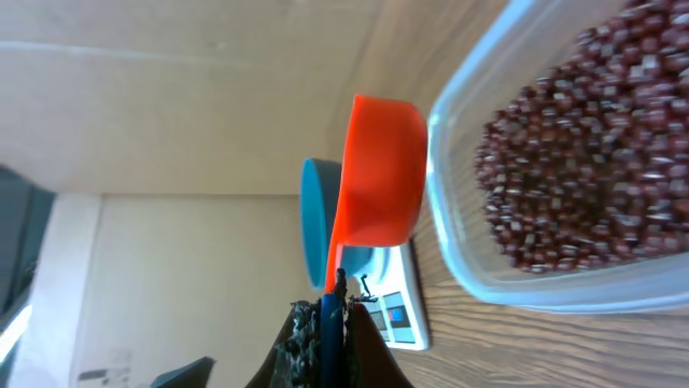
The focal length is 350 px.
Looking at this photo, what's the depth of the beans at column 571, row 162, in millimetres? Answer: 166
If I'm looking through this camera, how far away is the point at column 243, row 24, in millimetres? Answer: 497
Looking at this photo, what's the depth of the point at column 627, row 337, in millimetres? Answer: 175
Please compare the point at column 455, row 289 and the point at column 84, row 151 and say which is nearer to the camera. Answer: point at column 455, row 289
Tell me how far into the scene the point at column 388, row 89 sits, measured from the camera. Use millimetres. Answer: 463
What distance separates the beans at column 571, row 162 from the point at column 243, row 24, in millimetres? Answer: 472
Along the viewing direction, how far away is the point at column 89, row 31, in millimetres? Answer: 490
